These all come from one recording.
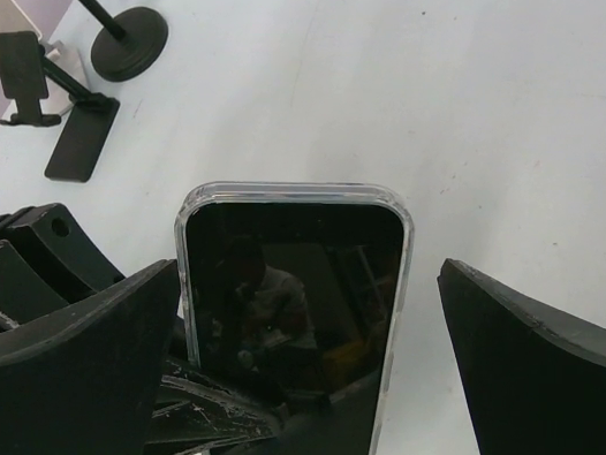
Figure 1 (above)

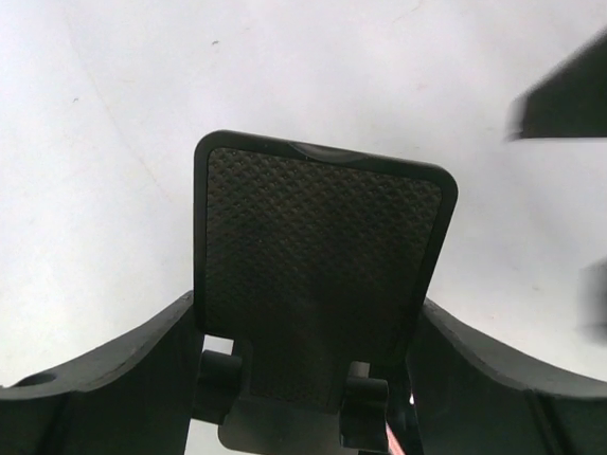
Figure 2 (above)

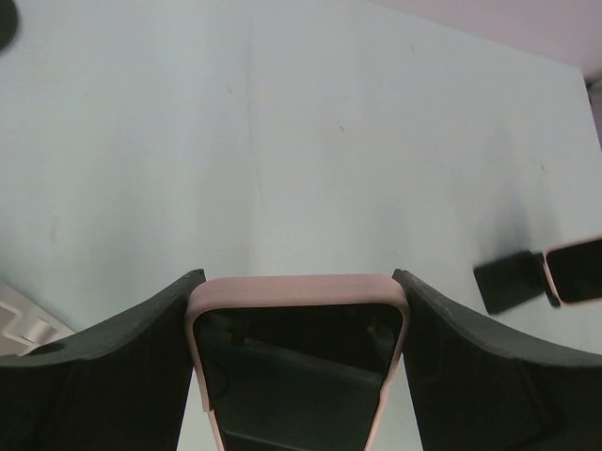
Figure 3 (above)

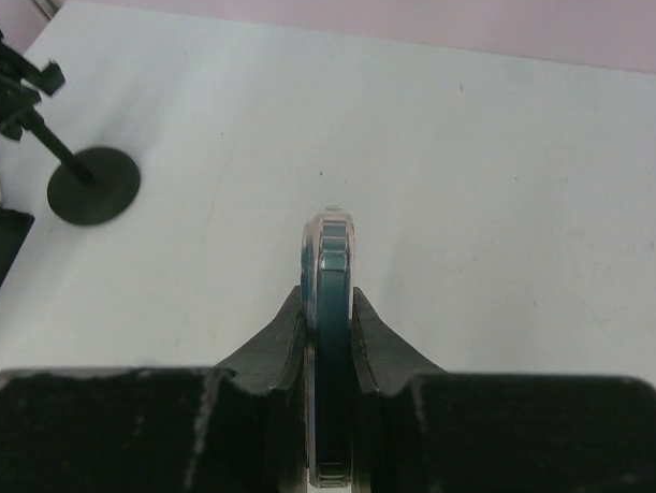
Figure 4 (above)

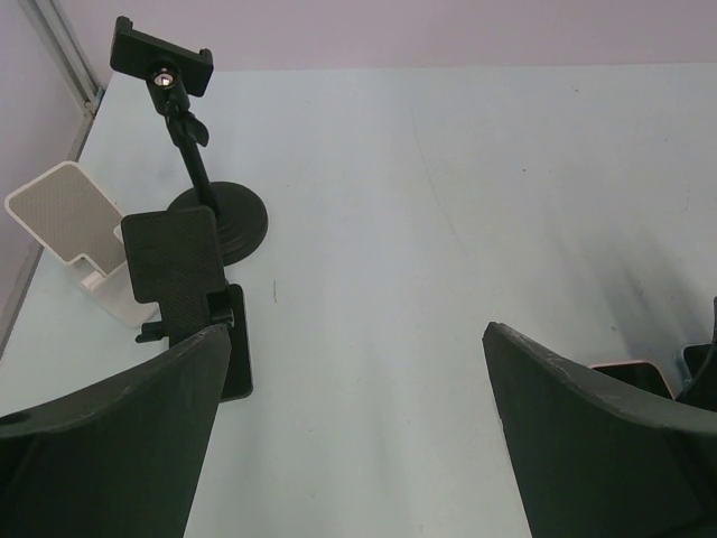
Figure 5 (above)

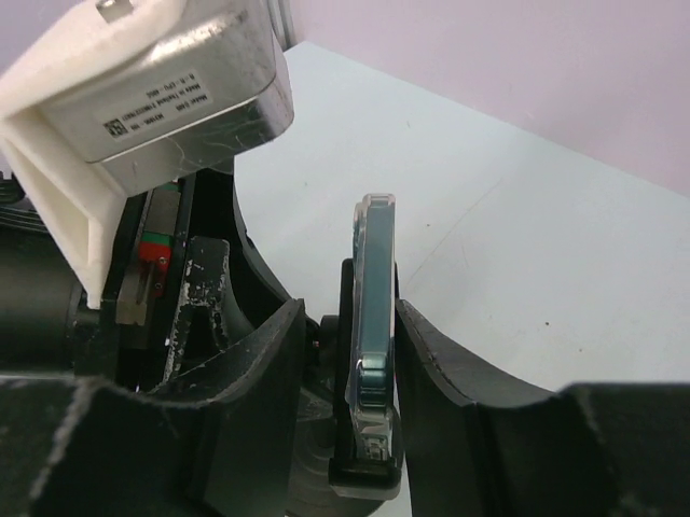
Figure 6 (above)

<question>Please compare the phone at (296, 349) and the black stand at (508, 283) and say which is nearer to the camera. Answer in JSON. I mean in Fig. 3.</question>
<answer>{"answer": "phone"}</answer>
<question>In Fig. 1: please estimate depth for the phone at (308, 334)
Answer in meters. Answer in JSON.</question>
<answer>{"answer_m": 0.173}</answer>
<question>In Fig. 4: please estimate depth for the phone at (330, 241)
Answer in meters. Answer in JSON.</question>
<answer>{"answer_m": 0.117}</answer>
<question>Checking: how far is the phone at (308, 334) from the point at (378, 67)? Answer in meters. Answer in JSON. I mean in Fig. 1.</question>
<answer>{"answer_m": 0.348}</answer>
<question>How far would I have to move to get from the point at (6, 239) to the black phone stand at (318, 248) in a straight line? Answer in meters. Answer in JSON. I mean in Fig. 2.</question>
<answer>{"answer_m": 0.394}</answer>
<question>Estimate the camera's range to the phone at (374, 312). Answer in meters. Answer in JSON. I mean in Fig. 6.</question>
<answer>{"answer_m": 0.127}</answer>
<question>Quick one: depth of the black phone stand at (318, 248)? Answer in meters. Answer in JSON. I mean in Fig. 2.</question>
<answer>{"answer_m": 0.120}</answer>
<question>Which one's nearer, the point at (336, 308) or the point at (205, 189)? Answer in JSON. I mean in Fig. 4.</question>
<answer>{"answer": "point at (336, 308)"}</answer>
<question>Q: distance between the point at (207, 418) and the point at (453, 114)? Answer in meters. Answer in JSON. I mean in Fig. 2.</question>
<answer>{"answer_m": 0.304}</answer>
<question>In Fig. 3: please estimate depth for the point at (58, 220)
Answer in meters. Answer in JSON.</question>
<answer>{"answer_m": 0.347}</answer>
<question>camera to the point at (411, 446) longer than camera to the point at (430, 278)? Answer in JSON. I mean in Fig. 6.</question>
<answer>{"answer": false}</answer>
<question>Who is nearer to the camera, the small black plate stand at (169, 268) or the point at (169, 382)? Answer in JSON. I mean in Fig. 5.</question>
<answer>{"answer": "point at (169, 382)"}</answer>
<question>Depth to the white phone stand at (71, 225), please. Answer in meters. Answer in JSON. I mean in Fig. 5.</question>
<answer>{"answer_m": 0.368}</answer>
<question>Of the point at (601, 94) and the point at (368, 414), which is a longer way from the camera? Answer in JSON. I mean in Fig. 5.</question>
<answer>{"answer": "point at (601, 94)"}</answer>
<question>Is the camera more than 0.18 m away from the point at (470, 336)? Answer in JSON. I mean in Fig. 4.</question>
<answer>{"answer": true}</answer>
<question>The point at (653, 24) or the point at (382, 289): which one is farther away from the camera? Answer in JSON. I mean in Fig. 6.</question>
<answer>{"answer": "point at (653, 24)"}</answer>
